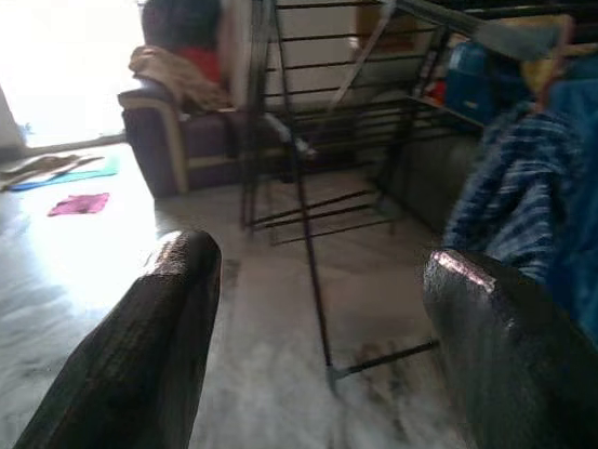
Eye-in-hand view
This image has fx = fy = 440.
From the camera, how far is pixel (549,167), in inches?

16.3

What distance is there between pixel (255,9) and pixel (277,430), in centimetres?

91.3

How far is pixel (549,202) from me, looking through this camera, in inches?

16.1

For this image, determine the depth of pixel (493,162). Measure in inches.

18.5

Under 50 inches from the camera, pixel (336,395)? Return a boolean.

True

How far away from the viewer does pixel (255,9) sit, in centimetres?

96.6

